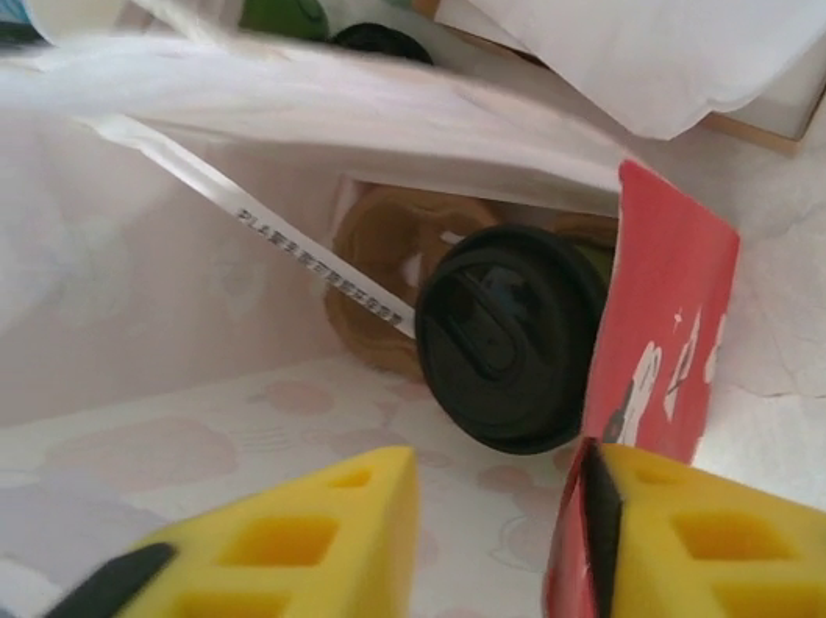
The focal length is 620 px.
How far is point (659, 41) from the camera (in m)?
0.274
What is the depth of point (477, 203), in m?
0.328
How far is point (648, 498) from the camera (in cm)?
7.1
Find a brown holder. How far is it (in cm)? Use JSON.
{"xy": [789, 127], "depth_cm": 28.6}
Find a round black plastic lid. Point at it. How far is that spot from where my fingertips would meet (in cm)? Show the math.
Where the fingertips would meet: at (502, 476), depth ≈ 9.3 cm
Round black plastic lid: at (508, 337), depth ≈ 23.2 cm
Forward = object depth - fingertip depth = 23.2 - 9.3 = 13.9 cm
Right of the fingertips ≈ 0.4 cm
Down from the fingertips ≈ 0.0 cm
Straight-line distance = √(forward² + right² + down²) = √(13.9² + 0.4² + 0.0²) = 13.9 cm
